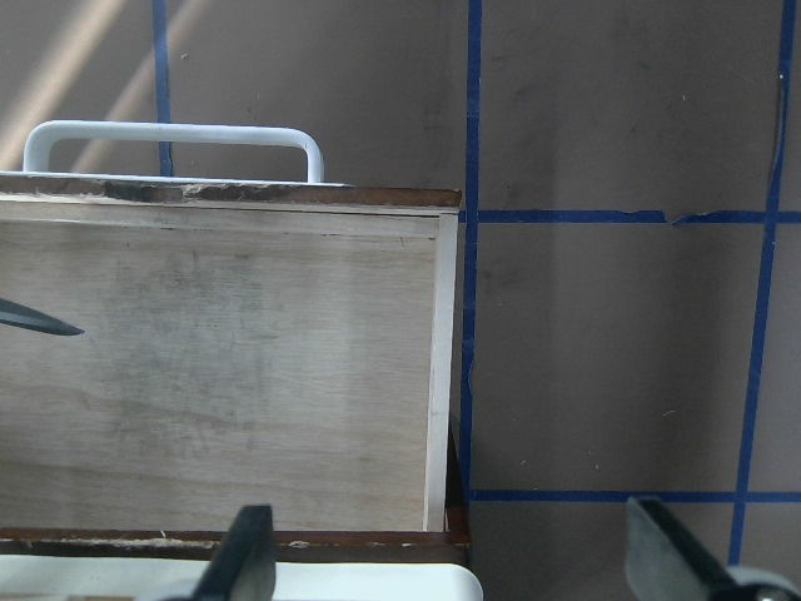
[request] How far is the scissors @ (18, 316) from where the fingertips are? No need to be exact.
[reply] 246 mm
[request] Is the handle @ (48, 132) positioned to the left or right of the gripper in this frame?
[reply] Left
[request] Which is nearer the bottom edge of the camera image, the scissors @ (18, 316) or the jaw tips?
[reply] The jaw tips
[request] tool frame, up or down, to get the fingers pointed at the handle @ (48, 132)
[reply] Up
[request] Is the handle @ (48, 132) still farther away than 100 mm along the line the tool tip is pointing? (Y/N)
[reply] Y
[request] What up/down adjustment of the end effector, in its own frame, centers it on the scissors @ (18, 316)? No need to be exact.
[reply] Up 38 mm
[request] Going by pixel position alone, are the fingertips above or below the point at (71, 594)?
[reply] Above
